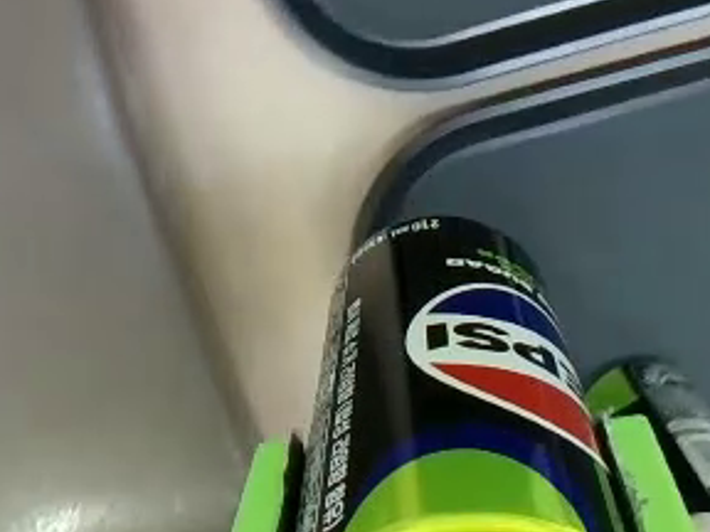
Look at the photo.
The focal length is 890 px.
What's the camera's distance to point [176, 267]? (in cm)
Approximately 33.3 cm.
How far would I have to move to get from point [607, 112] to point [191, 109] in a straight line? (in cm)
Roughly 15.1 cm.
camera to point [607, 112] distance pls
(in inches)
Estimated at 12.2 in.
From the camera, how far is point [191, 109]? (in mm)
About 316 mm.
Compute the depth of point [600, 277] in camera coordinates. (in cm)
The camera is 33.1 cm from point [600, 277].
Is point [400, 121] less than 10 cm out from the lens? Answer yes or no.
no
